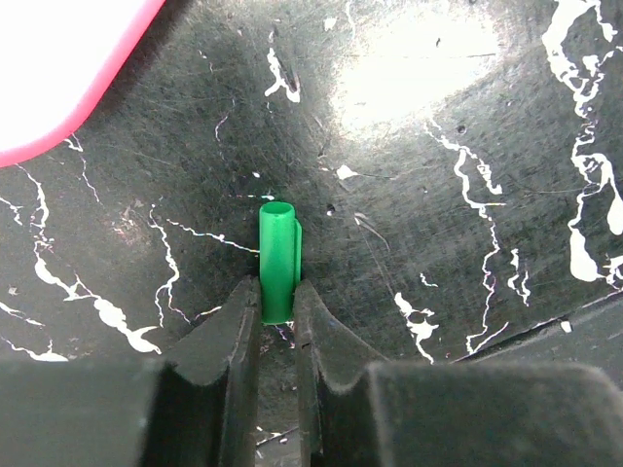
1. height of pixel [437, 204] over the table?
0 mm
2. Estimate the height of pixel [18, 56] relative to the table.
32 mm
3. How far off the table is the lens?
126 mm
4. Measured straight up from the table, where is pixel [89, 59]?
25 mm
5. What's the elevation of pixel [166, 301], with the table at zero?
0 mm
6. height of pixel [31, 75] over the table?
32 mm
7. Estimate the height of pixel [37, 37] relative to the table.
32 mm
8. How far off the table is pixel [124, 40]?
23 mm
